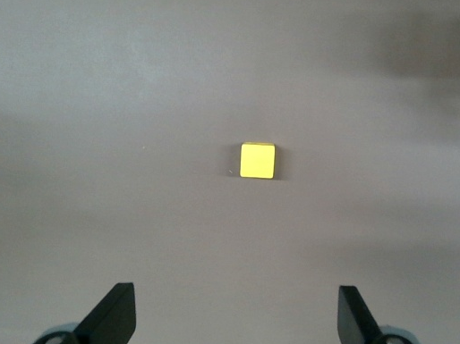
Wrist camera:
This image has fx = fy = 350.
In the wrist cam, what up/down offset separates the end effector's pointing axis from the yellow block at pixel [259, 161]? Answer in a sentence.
In the wrist view, the vertical jog that puts the tool tip in line with the yellow block at pixel [259, 161] is 1 inch up.
